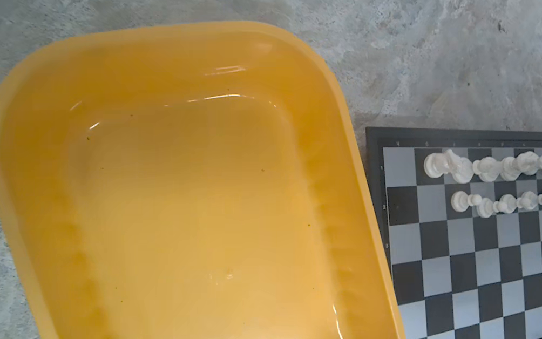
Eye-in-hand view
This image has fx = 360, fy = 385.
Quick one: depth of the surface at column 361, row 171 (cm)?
20.6
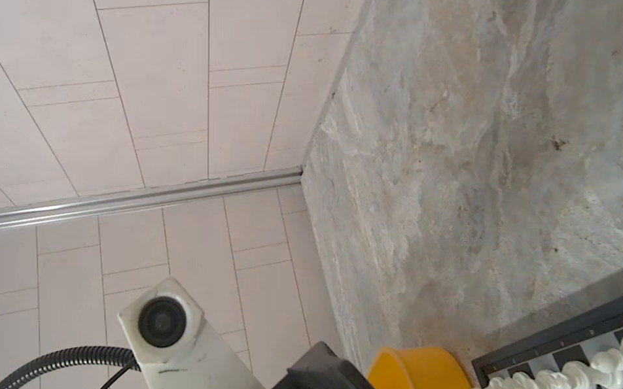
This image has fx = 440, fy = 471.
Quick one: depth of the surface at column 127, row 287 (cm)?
83.9
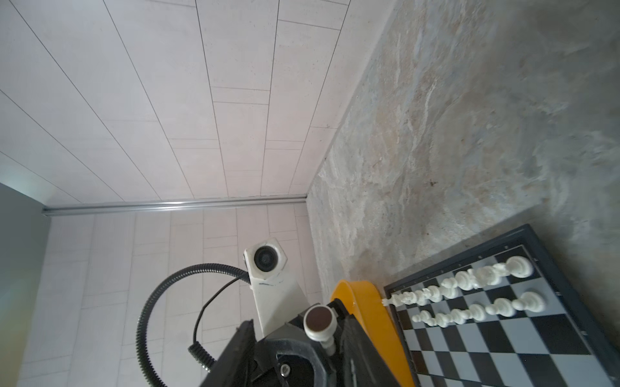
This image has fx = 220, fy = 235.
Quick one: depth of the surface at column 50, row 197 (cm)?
69.7
